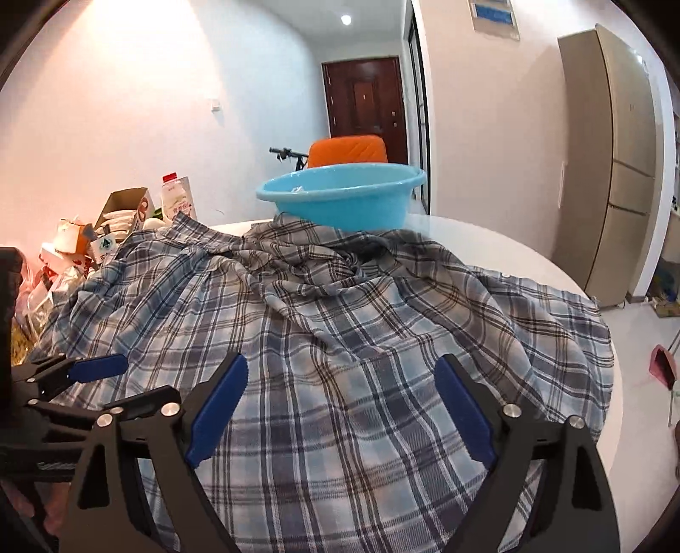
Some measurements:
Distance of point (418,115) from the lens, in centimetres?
~233.5 centimetres
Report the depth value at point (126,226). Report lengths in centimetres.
~44.7 centimetres
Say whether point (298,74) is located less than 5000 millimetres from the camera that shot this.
Yep
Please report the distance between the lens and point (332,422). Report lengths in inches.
~6.7 inches
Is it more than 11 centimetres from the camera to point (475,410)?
Nope
